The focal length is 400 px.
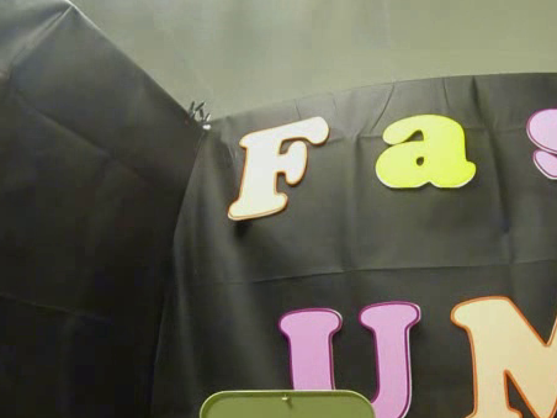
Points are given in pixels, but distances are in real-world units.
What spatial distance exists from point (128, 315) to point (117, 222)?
0.759 feet

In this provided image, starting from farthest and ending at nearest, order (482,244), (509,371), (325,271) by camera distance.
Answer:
(325,271)
(482,244)
(509,371)

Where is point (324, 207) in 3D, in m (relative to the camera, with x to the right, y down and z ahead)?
(0.105, -0.004, 0.902)

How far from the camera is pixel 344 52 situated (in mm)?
2184

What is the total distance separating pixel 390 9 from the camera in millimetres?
1836

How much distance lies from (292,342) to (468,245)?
0.43 meters

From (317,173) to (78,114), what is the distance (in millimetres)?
589

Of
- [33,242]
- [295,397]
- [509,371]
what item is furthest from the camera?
[33,242]

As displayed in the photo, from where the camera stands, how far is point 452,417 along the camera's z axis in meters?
0.57

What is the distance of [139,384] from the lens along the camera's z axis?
0.79 metres

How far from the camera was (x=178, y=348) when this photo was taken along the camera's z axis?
0.89 metres

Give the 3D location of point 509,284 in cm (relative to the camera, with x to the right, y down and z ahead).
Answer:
(43.3, 15.0, 63.6)

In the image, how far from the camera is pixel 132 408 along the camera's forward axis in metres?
0.74

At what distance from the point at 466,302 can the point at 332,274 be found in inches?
11.28

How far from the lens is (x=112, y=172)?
2.773 feet

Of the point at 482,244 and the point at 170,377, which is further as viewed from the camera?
the point at 170,377

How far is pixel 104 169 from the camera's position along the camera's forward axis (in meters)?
0.82

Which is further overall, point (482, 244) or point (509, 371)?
point (482, 244)

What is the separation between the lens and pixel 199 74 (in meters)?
2.47

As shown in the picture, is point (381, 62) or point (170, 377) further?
point (381, 62)

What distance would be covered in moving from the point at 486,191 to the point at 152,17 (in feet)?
7.36

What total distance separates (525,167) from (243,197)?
27.04 inches

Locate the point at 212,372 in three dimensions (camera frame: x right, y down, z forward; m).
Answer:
(-0.174, 0.427, 0.855)
